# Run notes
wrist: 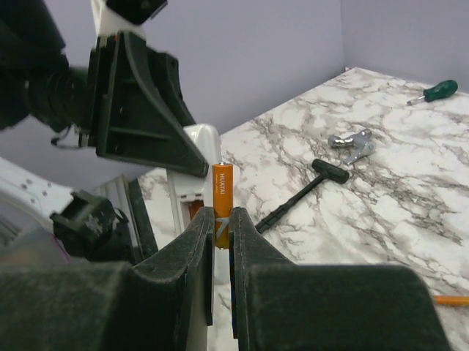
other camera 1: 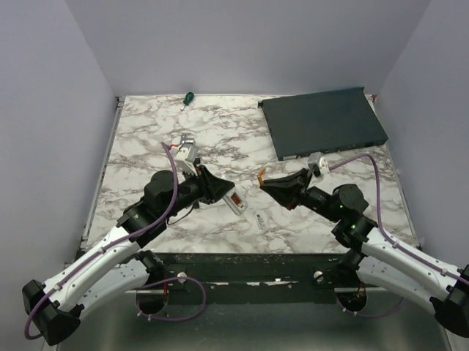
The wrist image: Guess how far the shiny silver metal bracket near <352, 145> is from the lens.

571 mm

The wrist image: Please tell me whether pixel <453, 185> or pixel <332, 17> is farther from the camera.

pixel <332, 17>

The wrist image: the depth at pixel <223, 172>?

140 mm

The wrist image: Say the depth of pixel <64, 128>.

280 mm

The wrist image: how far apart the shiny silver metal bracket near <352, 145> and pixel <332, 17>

454 mm

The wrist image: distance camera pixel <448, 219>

405 mm

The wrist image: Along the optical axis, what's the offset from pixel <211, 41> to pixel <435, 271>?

-336 mm

